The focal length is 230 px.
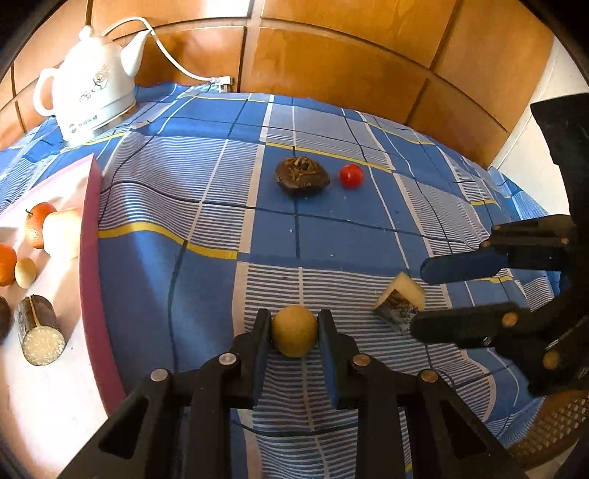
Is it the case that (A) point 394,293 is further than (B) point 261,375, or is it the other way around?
(A) point 394,293

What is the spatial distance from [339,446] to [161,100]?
1.684 feet

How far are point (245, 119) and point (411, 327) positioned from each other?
30.8cm

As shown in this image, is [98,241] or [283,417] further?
[98,241]

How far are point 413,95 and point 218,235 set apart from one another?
524mm

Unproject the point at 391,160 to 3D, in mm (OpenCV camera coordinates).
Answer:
(144, -142, 287)

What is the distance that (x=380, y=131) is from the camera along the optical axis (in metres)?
0.35

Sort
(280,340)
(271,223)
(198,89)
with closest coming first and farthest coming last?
(280,340)
(271,223)
(198,89)

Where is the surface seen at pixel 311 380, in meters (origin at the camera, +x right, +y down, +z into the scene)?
(0.010, 0.067, 0.110)

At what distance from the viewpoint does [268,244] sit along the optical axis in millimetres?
160

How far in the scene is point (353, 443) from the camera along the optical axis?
85 millimetres

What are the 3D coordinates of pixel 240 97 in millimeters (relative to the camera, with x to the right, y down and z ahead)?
(-92, -282, 320)

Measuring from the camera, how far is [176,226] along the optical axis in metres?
0.15

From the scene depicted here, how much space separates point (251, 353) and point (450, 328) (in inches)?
3.40

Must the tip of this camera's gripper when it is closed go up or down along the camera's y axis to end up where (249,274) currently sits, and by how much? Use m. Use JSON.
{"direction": "up", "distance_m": 0.024}

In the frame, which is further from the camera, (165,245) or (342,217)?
(342,217)

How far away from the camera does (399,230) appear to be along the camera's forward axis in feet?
0.67

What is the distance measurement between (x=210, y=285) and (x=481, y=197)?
1.450 feet

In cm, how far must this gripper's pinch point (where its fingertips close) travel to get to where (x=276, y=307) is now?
1.1

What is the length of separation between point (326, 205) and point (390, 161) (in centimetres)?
16.5

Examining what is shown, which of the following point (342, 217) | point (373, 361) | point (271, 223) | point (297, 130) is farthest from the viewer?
point (297, 130)

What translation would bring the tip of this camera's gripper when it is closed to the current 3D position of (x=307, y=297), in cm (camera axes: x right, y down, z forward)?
(1.0, -0.9, 1.2)

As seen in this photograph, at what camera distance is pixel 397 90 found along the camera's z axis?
1.175ft

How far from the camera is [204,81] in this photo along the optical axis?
1.091 ft

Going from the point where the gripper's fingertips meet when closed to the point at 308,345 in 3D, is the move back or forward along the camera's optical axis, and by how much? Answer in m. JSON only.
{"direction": "back", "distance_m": 0.021}

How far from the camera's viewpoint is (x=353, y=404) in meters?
0.06

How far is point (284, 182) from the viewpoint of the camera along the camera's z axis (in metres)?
0.18
